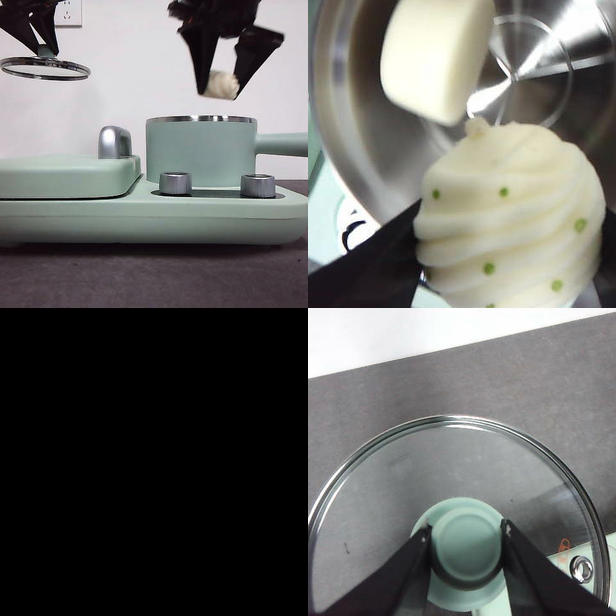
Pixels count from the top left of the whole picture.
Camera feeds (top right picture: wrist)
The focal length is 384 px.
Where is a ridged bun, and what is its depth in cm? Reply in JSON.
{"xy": [509, 219], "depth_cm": 9.1}
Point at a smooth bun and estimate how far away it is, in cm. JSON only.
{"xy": [435, 51], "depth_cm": 15.4}
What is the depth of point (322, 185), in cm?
24.3
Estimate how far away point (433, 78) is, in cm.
16.0
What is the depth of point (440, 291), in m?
0.097
